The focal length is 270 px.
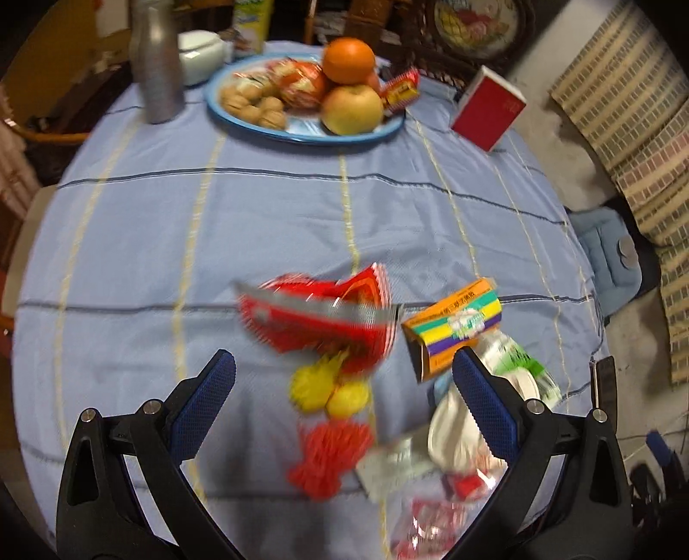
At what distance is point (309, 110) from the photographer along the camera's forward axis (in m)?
0.332

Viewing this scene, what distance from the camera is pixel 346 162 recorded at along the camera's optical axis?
31.0cm

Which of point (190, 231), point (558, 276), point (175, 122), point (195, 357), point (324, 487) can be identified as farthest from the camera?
point (558, 276)

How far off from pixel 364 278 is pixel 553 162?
5.021ft

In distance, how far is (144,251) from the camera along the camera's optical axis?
0.203 metres

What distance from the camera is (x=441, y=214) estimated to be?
318 millimetres

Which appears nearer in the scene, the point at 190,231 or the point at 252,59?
the point at 190,231

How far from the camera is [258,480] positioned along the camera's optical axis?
156mm

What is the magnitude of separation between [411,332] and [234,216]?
201 millimetres

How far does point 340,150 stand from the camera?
0.317 m

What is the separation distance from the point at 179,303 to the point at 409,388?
0.216m

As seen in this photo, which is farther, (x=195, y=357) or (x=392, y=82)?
(x=392, y=82)

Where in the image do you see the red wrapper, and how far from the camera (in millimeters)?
(318, 321), 146 millimeters

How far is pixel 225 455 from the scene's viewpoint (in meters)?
0.159

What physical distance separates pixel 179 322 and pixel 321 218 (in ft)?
0.556

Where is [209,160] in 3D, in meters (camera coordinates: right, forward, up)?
(-0.161, 0.263, 0.136)

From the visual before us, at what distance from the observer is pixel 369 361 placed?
0.152 m

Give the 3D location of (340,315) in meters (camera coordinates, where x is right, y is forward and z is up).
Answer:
(-0.003, 0.140, -0.021)
